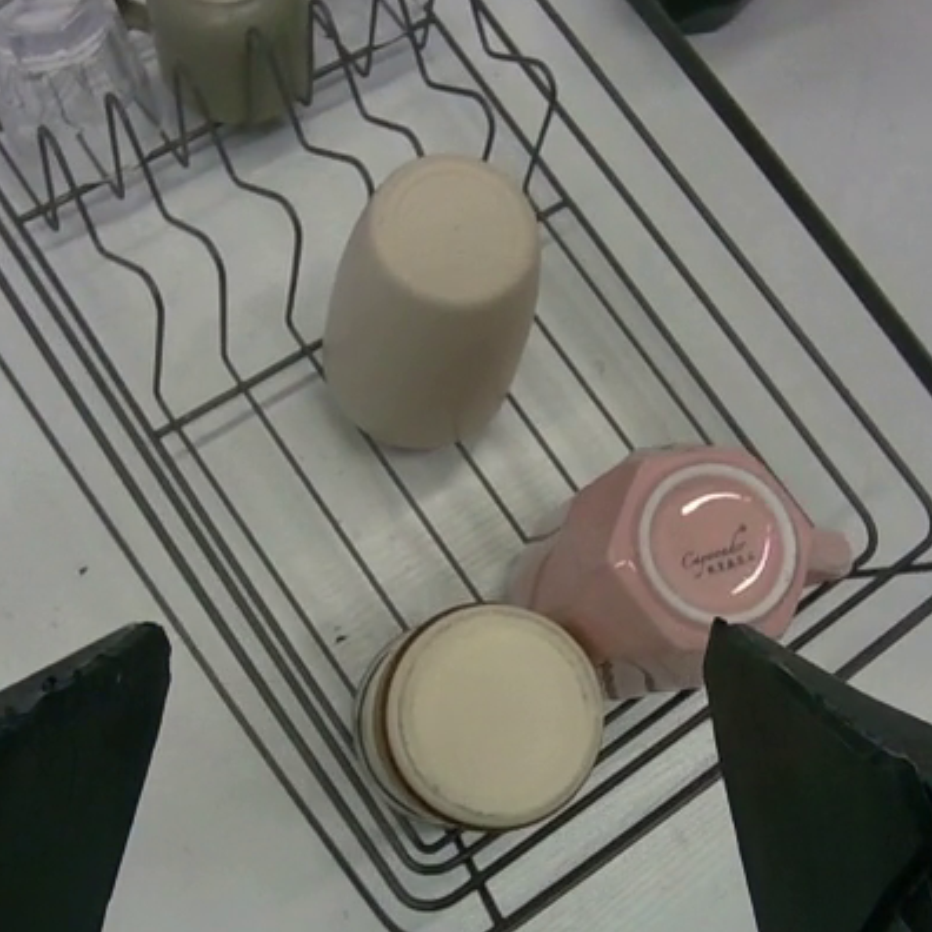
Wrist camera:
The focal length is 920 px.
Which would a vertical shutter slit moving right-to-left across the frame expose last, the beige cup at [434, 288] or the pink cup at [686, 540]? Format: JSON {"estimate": "the beige cup"}
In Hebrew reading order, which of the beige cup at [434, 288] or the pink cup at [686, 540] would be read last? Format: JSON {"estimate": "the beige cup"}
